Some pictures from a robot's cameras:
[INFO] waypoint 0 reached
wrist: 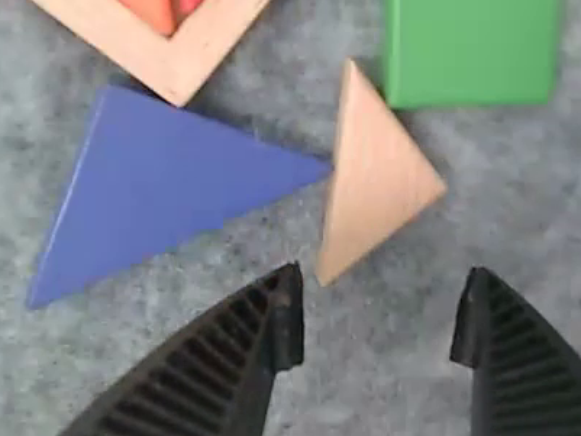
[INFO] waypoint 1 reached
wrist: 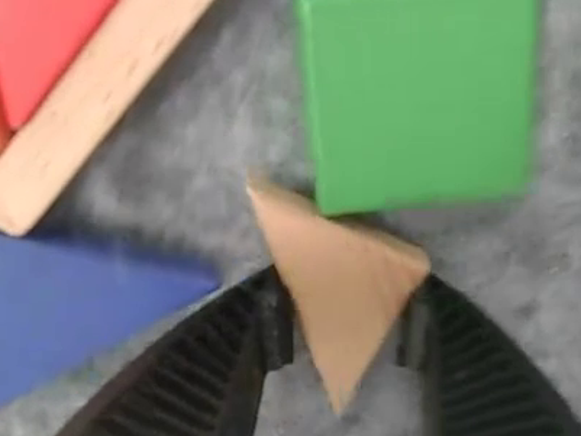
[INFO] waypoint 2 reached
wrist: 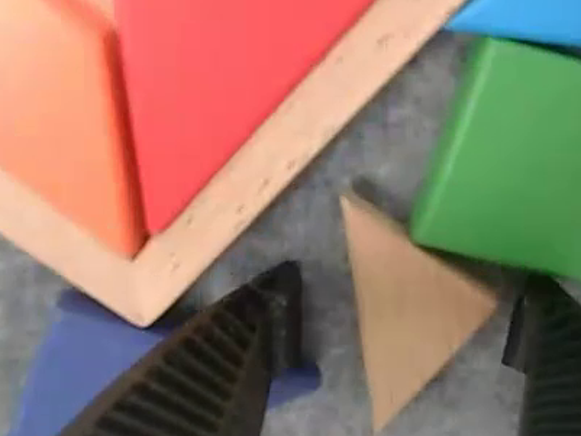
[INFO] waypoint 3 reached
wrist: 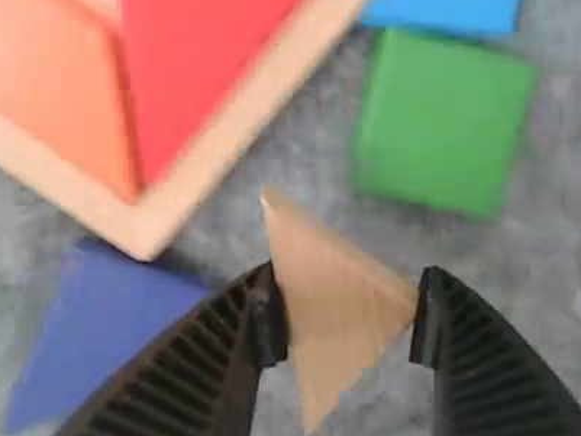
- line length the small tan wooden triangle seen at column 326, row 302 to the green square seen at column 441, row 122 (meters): 0.051
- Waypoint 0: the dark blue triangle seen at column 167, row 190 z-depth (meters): 0.135
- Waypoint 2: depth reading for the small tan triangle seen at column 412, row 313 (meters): 0.119
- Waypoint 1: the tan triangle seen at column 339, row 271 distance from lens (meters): 0.119
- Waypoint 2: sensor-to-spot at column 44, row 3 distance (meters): 0.093
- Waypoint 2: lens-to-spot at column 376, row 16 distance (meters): 0.096
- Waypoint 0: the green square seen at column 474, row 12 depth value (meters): 0.128
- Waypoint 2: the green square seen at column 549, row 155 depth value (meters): 0.105
